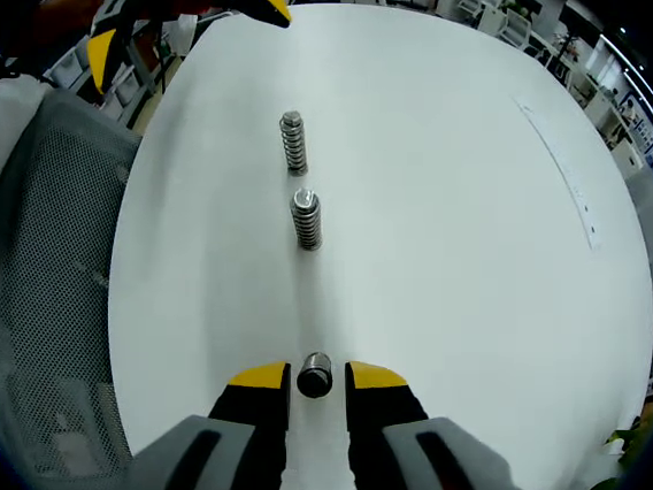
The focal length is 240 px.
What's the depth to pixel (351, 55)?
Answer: Its depth is about 27.2cm.
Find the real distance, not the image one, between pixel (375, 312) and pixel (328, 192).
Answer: Roughly 9.7cm.
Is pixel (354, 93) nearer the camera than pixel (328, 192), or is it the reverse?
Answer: Pixel (328, 192), I think.
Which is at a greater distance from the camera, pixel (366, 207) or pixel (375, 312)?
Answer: The more distant is pixel (366, 207).
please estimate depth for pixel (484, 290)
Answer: Roughly 16.2cm.
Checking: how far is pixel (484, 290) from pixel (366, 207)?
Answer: Looks like 11.8cm.
